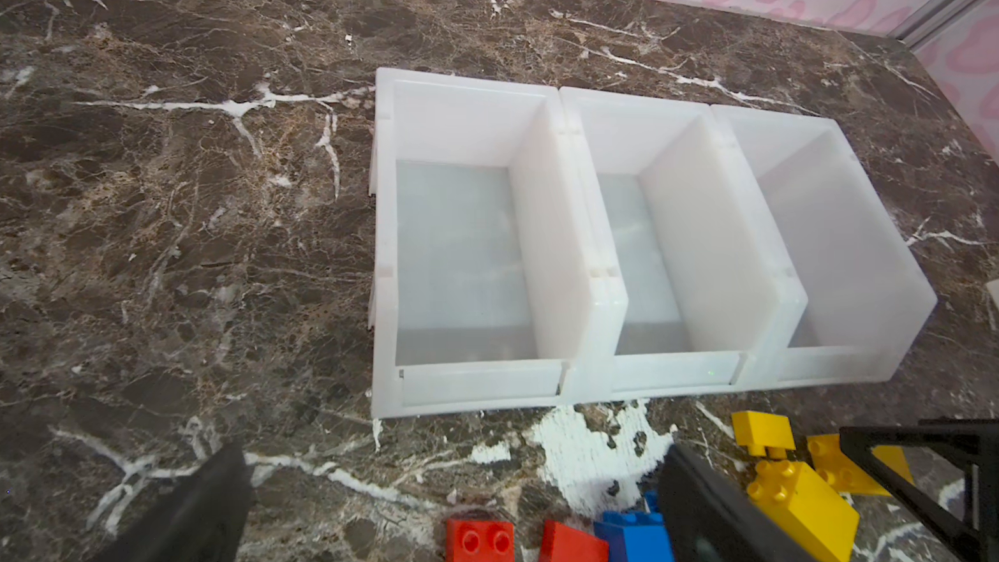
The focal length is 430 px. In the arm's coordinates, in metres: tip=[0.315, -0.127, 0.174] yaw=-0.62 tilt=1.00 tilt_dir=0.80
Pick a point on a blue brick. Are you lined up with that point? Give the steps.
Blue brick: pixel (639, 557)
Going straight down, the gripper lands at: (377, 482)
Gap right in the image: about 0.134 m
Gap up in the image: about -0.033 m
Image right, in the arm's axes = (cos(yaw), sin(yaw)) = (cos(-0.62), sin(-0.62)) = (0.814, -0.581)
Image up, in the arm's axes = (-sin(yaw), cos(yaw)) = (0.581, 0.814)
Move = gap right * image right + gap up * image up = 0.134 * (0.814, -0.581) + (-0.033) * (0.581, 0.814) = (0.090, -0.105) m
New position = tip + move = (0.315, -0.127) + (0.090, -0.105) = (0.405, -0.232) m
Distance to move = sqrt(0.090^2 + (-0.105)^2) = 0.138 m
Lined up (within 0.02 m)? 0.138 >= 0.02, so no
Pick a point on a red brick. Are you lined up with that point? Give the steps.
Red brick: pixel (480, 561)
Going straight down, the gripper lands at: (377, 482)
Gap right in the image: about 0.052 m
Gap up in the image: about -0.033 m
Image right, in the arm's axes = (cos(yaw), sin(yaw)) = (cos(-0.62), sin(-0.62)) = (0.814, -0.581)
Image up, in the arm's axes = (-sin(yaw), cos(yaw)) = (0.581, 0.814)
Move = gap right * image right + gap up * image up = 0.052 * (0.814, -0.581) + (-0.033) * (0.581, 0.814) = (0.023, -0.057) m
New position = tip + move = (0.315, -0.127) + (0.023, -0.057) = (0.338, -0.184) m
Distance to move = sqrt(0.023^2 + (-0.057)^2) = 0.061 m
Lined up (within 0.02 m)? 0.061 >= 0.02, so no
